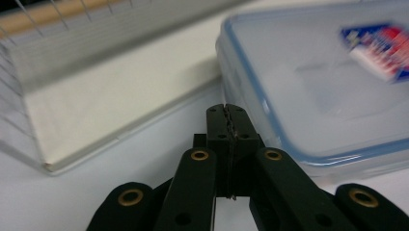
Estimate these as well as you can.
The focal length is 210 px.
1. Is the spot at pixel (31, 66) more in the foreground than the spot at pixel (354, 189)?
no
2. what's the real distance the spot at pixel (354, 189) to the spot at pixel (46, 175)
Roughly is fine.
7 in
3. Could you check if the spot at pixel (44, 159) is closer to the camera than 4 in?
no
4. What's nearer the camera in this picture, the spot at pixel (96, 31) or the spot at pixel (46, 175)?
the spot at pixel (46, 175)
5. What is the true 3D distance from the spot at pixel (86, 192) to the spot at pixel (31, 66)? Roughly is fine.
5 in
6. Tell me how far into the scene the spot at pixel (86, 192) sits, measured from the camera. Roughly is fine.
6 in
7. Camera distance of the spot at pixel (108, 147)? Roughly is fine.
6 in
